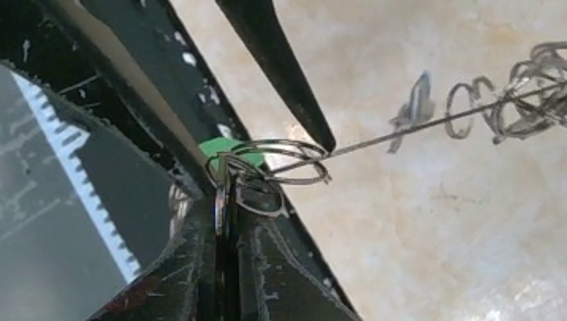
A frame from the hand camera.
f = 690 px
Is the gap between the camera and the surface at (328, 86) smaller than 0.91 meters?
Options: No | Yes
Yes
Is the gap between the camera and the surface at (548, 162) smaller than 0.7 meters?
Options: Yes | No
Yes
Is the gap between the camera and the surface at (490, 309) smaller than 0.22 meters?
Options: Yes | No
No
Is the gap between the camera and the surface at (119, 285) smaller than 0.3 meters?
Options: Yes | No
No
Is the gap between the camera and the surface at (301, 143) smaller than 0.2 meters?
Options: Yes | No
No
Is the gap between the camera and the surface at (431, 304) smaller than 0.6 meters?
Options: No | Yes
Yes
